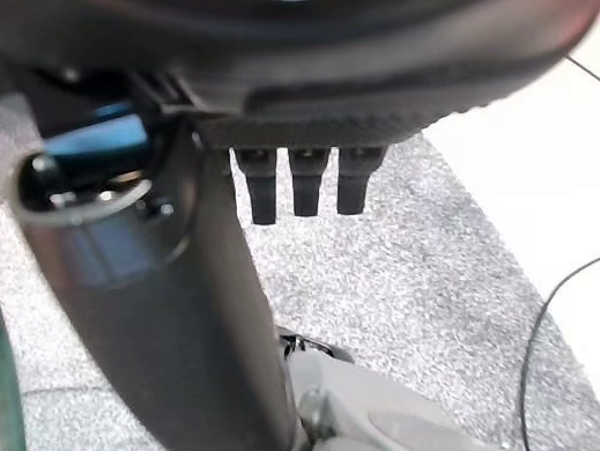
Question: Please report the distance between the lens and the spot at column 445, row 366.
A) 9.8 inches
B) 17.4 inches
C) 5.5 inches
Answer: B) 17.4 inches

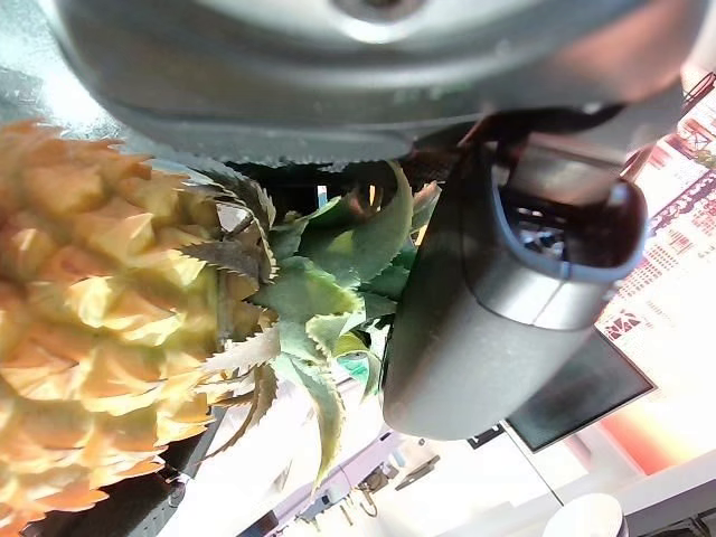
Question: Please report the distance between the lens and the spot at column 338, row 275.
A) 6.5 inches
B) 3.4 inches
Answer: B) 3.4 inches

